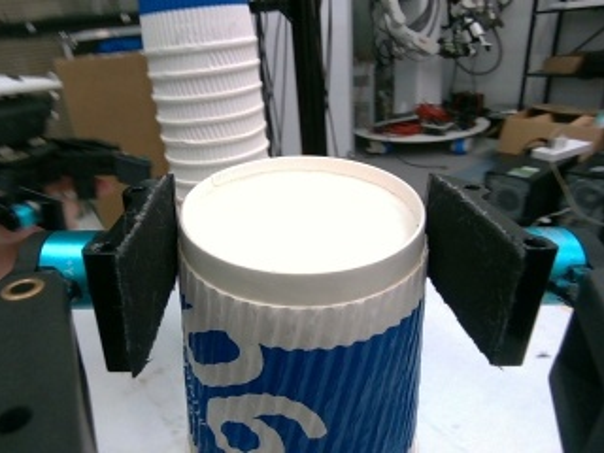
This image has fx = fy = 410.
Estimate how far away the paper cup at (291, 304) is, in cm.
9.2
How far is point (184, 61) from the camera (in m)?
0.256
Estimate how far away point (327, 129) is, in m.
1.523
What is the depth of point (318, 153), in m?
1.539
